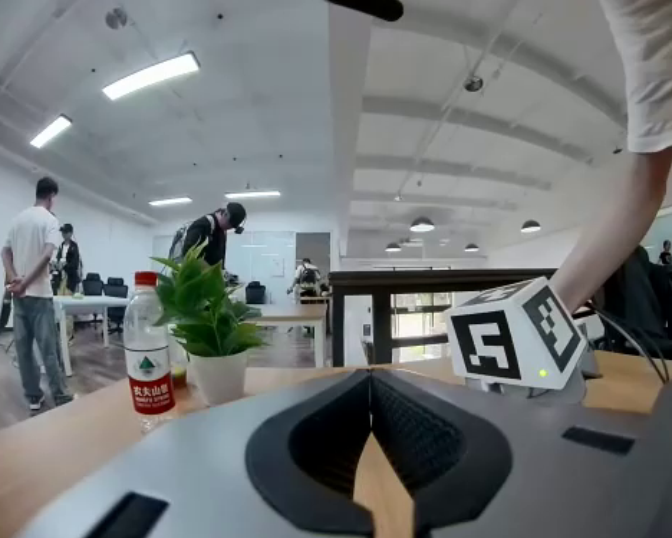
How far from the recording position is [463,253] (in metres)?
6.907

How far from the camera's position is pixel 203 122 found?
3.289 metres

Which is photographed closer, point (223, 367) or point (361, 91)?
point (223, 367)

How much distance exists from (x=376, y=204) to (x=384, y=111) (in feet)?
11.900

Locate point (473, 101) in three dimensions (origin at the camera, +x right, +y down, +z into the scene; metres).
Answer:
(2.074, -2.707, 2.478)

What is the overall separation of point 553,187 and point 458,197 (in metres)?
2.904

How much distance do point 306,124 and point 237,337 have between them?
4165mm

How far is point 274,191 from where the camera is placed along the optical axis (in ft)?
15.567

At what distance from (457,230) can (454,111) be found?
4.879m

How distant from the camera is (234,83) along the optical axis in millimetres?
2522

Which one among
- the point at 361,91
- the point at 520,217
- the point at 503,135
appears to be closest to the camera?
the point at 361,91

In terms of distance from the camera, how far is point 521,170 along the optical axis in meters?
3.940

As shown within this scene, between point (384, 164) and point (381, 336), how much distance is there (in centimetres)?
470.3

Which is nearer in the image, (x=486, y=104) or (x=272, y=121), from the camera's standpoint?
(x=486, y=104)

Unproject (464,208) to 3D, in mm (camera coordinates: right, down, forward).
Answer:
(4227, -2040, 6267)

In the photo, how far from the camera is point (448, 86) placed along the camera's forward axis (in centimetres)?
235.6

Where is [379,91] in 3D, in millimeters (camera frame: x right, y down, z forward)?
(578, -2724, 2697)

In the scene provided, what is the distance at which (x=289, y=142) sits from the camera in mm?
4069

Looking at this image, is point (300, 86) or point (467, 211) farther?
point (467, 211)

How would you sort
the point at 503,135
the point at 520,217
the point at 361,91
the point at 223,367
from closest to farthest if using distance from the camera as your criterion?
1. the point at 223,367
2. the point at 361,91
3. the point at 503,135
4. the point at 520,217

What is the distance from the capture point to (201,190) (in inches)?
232.18

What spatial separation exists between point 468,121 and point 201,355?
4481 mm

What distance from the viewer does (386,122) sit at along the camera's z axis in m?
3.303
